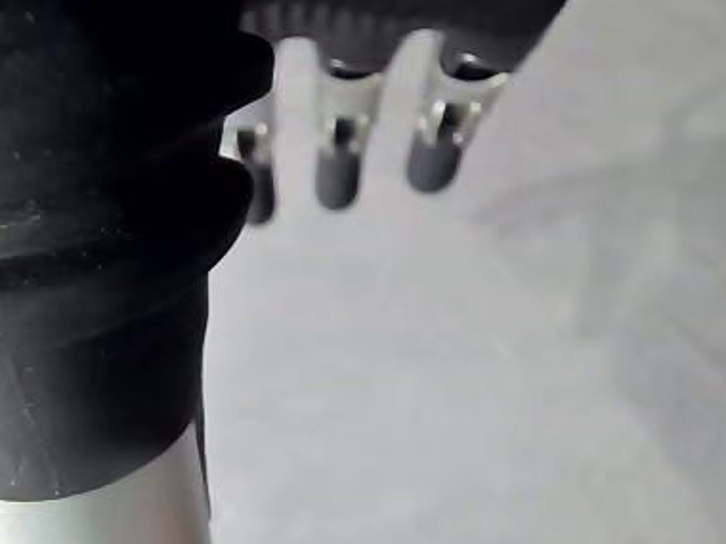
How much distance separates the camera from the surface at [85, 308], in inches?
I'd say 2.2 inches.
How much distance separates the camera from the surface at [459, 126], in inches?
I'd say 8.0 inches.
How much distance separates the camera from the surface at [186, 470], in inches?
I'd say 3.5 inches.
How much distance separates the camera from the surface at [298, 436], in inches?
I'd say 14.6 inches.
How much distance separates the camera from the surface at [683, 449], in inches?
I'd say 17.4 inches.
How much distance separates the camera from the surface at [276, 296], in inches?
I'd say 15.7 inches.
